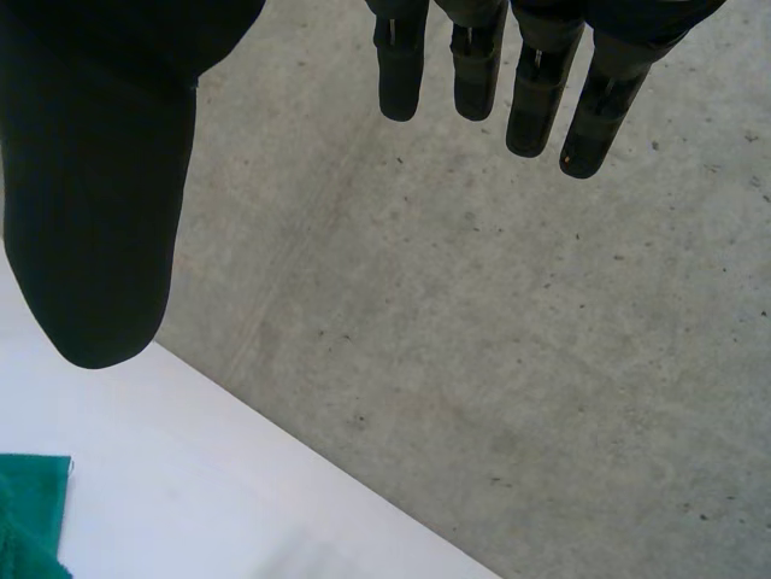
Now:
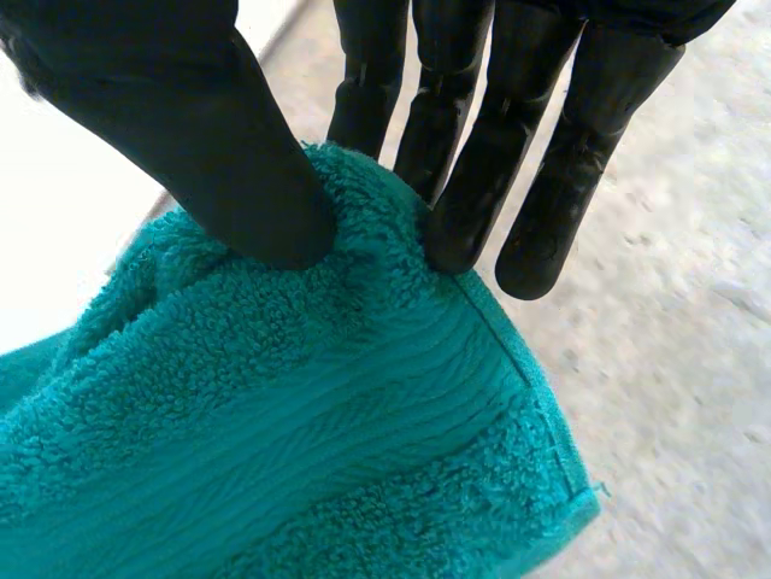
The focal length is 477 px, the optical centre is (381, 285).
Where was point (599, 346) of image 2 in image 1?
[493, 203]
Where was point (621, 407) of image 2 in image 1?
[516, 253]
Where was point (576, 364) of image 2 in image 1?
[475, 223]
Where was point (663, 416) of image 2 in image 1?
[550, 254]
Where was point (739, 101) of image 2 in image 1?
out of view
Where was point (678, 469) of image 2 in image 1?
[566, 295]
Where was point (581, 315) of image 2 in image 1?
[474, 178]
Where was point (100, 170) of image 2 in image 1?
out of view
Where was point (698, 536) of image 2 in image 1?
[584, 344]
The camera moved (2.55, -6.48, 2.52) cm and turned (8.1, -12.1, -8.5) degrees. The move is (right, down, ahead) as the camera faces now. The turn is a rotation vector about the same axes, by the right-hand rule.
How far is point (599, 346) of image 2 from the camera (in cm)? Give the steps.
In image 1: (493, 203)
Lens distortion: small
Corrected for the turn = (493, 203) rotated by (-8.1, 12.1, 8.5) degrees = (611, 294)
Disparity in y = 294 − 346 = -52 px
Pixels from centre = 294 − 285 = 9 px
Depth = (focal length × move down − pixels from centre × move ahead) ÷ disparity = (477 × (-6.48) − 9 × 2.52) ÷ (-52) = (-3090.96 − 22.68) ÷ (-52) = -3113.64 ÷ (-52) = 59.9 cm
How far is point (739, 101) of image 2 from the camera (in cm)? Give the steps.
In image 1: out of view, so can't triangulate
Depth ≈ 58.7 cm
